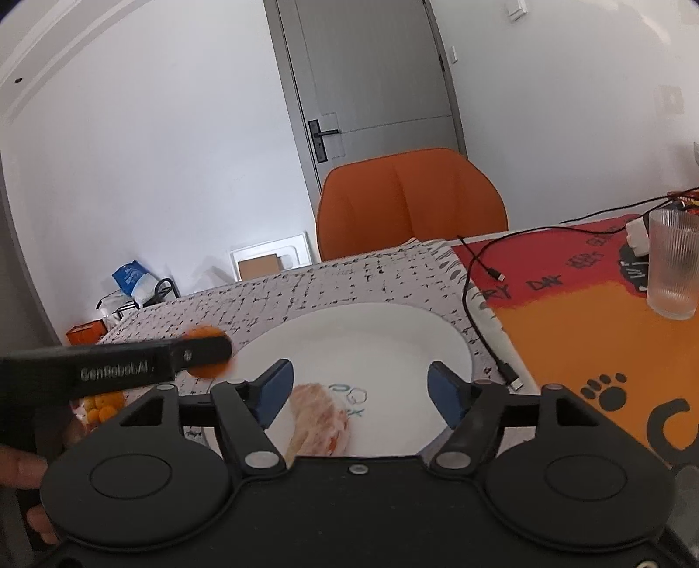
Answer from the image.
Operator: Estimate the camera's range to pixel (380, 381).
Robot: Close to 10.2in.
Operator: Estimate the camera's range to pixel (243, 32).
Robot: Close to 51.0in.
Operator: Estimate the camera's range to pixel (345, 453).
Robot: Close to 7.8in.
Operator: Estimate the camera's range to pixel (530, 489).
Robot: Close to 1.7in.
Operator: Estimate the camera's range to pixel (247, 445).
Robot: Close to 2.4in.
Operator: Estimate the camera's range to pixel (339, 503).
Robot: Close to 1.8in.
